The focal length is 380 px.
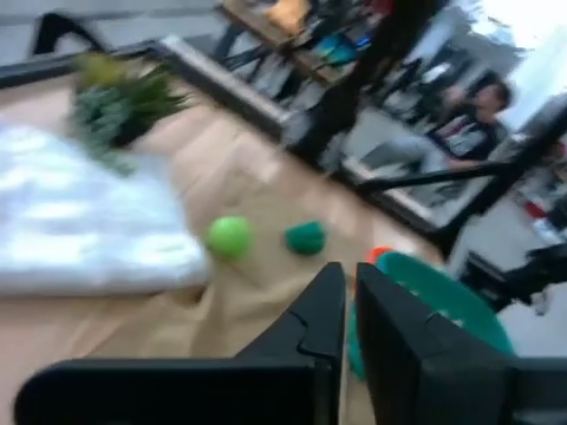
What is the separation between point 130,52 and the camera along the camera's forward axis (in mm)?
703

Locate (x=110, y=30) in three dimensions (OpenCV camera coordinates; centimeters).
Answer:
(-124.2, -132.1, 289.0)

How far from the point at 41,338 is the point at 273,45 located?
1.606m

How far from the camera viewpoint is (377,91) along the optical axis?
0.690m

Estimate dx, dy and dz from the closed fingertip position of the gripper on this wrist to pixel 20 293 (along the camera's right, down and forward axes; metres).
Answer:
(-0.216, 0.040, 0.195)

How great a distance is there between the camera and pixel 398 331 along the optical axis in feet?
0.212

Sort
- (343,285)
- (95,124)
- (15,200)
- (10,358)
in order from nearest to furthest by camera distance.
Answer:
(343,285), (10,358), (15,200), (95,124)

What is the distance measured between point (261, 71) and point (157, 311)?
2260mm

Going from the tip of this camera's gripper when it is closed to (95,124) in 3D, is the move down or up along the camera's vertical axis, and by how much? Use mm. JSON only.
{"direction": "up", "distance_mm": 119}

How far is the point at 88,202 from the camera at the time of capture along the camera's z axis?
1.247 feet

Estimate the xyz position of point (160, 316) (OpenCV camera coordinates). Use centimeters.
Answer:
(-10.7, 9.1, 34.4)

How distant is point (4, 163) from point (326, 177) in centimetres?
55.0

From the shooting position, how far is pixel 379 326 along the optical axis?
0.247 feet

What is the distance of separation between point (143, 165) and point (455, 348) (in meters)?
0.464

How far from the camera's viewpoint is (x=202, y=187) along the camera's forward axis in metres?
0.537

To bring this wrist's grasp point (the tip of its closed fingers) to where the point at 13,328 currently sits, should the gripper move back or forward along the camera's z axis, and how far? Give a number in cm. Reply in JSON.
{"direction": "forward", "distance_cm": 18.1}

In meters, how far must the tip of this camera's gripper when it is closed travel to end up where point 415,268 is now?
0.410

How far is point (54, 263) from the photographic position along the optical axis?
31.6 cm

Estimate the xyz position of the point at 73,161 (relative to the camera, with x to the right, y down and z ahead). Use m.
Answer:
(-0.214, -0.053, 0.414)

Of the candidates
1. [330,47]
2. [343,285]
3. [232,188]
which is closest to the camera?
[343,285]

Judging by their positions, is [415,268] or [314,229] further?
[314,229]

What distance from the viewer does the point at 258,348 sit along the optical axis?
0.061 m

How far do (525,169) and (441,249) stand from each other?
241 mm

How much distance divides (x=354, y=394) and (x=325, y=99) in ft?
1.737

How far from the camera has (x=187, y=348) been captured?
0.321 metres

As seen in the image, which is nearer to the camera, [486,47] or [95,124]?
[95,124]

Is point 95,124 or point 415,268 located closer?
point 95,124
